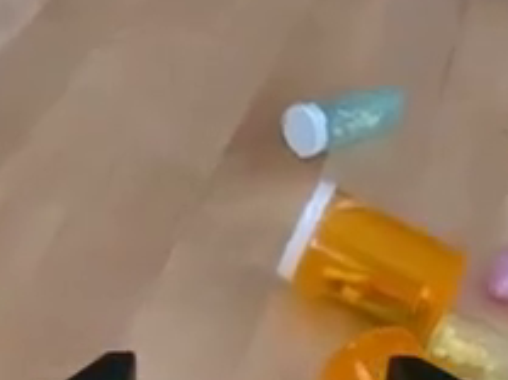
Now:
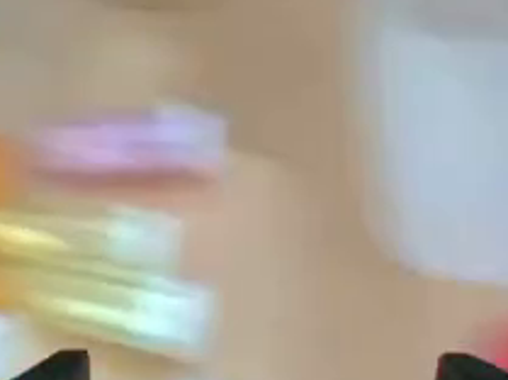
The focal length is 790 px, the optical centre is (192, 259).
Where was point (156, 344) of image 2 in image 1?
out of view
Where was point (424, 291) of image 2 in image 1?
out of view
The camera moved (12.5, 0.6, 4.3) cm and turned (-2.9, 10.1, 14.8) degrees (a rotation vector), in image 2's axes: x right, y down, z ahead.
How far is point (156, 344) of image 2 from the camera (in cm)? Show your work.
Same point in image 1: out of view, so can't triangulate
Estimated depth ≈ 26.7 cm
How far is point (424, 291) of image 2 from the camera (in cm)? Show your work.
Same point in image 1: out of view, so can't triangulate
Estimated depth ≈ 30.2 cm
